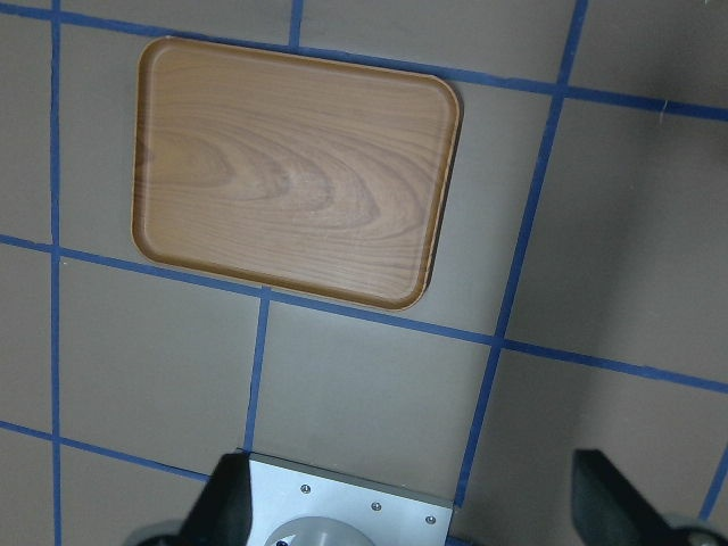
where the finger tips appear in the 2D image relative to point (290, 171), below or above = below
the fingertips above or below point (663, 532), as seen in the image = above
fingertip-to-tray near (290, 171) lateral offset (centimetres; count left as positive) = +8.7
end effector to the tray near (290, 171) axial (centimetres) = 36.2
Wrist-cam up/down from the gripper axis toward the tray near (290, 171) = up
